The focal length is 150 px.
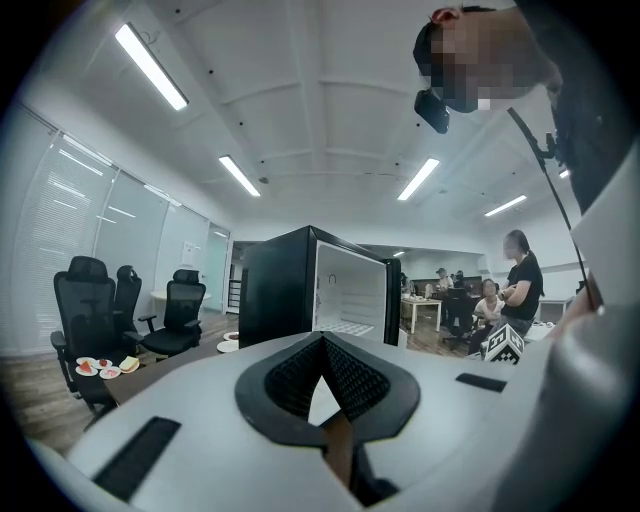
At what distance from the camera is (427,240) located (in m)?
3.65

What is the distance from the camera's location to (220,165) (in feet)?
8.94

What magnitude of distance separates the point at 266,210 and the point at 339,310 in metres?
4.09

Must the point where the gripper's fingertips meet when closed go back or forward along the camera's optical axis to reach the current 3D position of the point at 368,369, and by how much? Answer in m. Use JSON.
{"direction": "back", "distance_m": 0.046}

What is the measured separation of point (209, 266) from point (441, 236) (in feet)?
20.97

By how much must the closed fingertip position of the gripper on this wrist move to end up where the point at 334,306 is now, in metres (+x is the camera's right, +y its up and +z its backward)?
(0.055, -0.155, -0.522)

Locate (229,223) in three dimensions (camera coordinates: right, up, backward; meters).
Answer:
(-2.596, 1.003, -3.916)

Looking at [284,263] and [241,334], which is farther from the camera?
[241,334]

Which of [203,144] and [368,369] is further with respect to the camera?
[203,144]

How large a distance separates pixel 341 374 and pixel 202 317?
14.510ft

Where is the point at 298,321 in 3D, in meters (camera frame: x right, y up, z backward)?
(-0.037, -0.111, -0.251)

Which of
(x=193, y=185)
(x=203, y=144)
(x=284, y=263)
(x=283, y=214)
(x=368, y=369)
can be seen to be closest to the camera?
(x=368, y=369)

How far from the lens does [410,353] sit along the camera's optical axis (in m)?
0.07

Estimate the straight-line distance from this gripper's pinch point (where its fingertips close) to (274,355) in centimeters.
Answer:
4.9

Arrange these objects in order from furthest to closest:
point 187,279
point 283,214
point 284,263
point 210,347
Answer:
point 283,214
point 187,279
point 210,347
point 284,263

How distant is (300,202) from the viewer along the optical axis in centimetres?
401.4

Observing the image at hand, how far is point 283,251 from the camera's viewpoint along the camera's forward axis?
1.030 ft

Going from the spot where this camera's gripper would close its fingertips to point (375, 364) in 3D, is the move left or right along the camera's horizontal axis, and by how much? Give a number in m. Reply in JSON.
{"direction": "right", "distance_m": 0.020}

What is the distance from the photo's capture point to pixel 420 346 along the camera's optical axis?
2.22m

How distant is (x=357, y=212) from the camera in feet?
12.69

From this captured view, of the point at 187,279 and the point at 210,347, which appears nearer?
the point at 210,347

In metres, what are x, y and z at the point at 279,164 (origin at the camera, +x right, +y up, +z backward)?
(-0.961, 2.243, -3.205)

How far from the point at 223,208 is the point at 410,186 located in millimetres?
4454

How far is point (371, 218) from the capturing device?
150.42 inches

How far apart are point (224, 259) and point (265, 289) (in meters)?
4.35

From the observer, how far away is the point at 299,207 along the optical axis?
399.9 cm

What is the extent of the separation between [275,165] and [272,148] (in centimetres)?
53.6
